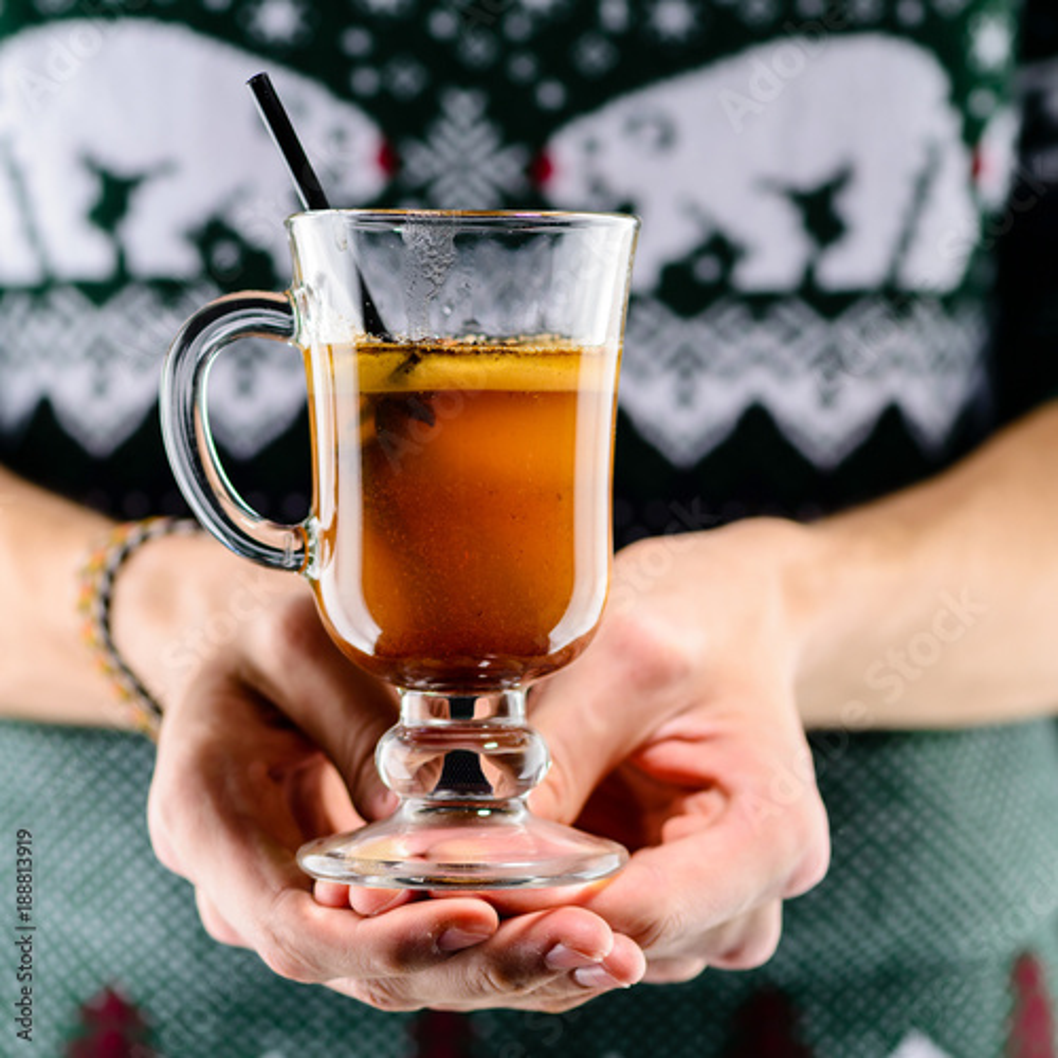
how far apart the glass foot base at column 464, row 851 and the beaded bracelet at column 100, row 612
In cm, please. Answer in a sentence.
My estimate is 15.2 centimetres.
Which one is less deep in the scene, the spot at pixel column 159, row 210 or the black drinking straw? Answer in a sentence.
The black drinking straw is closer to the camera.
Give me the depth of the glass foot base. In cm, please. Tell me briefly.
46.5 centimetres, roughly.
Distance of the spot at pixel column 350, row 34 relative to the glass mug at column 441, row 502? In cm, please. Tell me briefly.
roughly 19.2 centimetres
Find the depth of the glass mug. In cm, please. Answer in a sentence.
It's roughly 47.2 centimetres from the lens.
Quick one: the beaded bracelet or the spot at pixel column 1054, row 845, which is farther out from the camera? Answer in a sentence.
I'd go with the spot at pixel column 1054, row 845.
What's the camera's distance to the spot at pixel column 350, row 34? In cm, please. Answer in a sentence.
The spot at pixel column 350, row 34 sits about 60.6 centimetres away.
